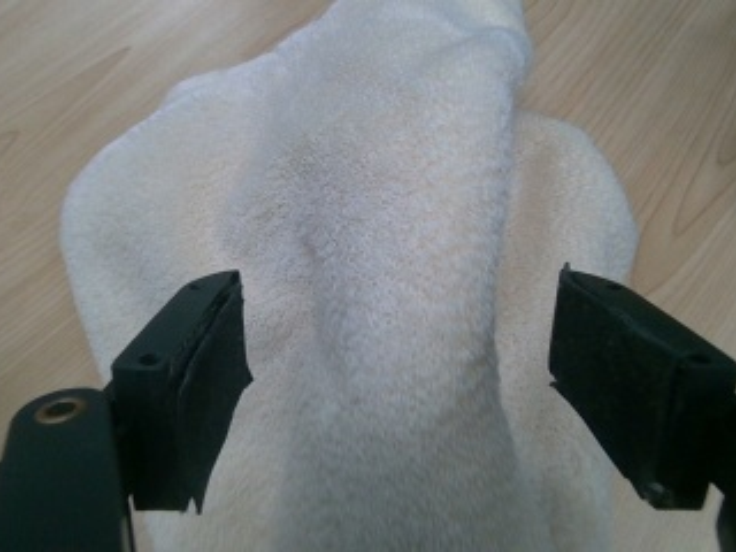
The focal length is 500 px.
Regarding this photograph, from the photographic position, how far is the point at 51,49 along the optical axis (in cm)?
25.6

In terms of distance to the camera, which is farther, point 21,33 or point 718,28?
point 718,28

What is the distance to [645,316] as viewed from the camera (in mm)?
83

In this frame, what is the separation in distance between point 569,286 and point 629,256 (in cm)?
14.2

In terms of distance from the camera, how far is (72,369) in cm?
19.4

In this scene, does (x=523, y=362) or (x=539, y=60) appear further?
(x=539, y=60)

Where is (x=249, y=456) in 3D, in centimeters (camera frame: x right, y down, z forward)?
(-4.0, 6.1, 16.6)

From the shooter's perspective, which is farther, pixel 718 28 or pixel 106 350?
pixel 718 28

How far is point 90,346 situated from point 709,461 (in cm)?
20.2

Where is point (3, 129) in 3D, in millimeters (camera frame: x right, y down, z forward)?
(-178, -72, 235)

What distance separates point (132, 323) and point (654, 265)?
221 mm

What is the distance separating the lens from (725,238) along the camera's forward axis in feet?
0.76

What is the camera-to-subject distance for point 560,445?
185mm

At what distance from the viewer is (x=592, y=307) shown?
0.09 meters

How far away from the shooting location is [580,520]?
17.4cm

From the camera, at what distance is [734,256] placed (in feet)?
0.75

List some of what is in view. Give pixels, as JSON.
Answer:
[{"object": "towel", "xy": [389, 302]}]

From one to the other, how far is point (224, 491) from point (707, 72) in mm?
308
